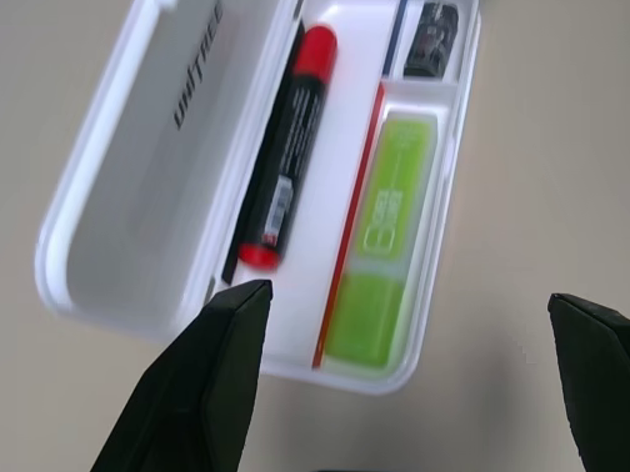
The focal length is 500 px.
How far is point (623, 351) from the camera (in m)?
0.088
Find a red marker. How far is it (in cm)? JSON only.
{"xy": [286, 152], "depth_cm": 21.6}
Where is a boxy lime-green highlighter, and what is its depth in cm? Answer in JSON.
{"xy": [386, 240], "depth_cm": 19.8}
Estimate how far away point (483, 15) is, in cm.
24.1
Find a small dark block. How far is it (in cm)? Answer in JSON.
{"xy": [434, 43], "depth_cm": 22.7}
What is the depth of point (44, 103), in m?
0.271
